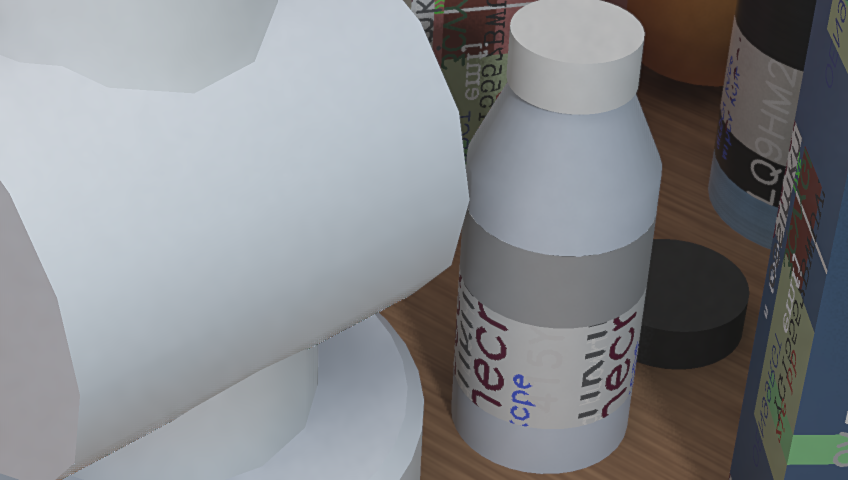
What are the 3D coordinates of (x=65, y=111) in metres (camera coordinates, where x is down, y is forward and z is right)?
(-0.024, 0.348, -0.067)

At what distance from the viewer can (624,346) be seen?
1.478ft

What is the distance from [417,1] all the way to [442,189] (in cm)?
13.4

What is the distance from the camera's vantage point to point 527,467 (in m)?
0.464

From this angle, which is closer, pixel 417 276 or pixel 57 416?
pixel 57 416

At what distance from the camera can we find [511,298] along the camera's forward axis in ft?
1.429

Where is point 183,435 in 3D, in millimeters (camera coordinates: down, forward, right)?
(42, 396, -51)

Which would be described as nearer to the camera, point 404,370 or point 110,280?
point 110,280

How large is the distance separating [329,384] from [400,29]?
3.67 inches

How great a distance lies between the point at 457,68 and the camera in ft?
1.749

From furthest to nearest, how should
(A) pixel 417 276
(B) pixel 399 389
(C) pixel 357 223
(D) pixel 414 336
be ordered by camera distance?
(D) pixel 414 336, (B) pixel 399 389, (A) pixel 417 276, (C) pixel 357 223

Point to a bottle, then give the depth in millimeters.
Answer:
[556, 243], 423 millimeters

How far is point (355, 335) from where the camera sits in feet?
1.479

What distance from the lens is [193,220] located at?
0.354m

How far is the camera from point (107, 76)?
0.353 metres

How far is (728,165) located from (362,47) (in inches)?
7.67

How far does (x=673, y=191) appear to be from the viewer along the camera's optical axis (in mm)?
567

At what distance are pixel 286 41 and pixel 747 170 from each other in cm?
20.4
